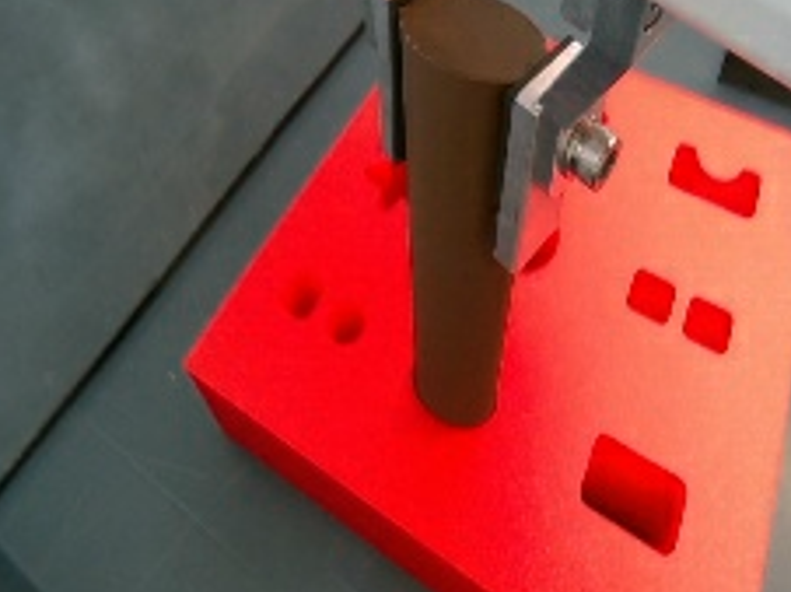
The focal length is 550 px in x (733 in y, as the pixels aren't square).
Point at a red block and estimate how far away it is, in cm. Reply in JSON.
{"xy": [344, 366], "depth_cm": 23.4}
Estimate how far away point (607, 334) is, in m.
0.234
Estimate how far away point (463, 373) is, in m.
0.193
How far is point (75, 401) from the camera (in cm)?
28.9
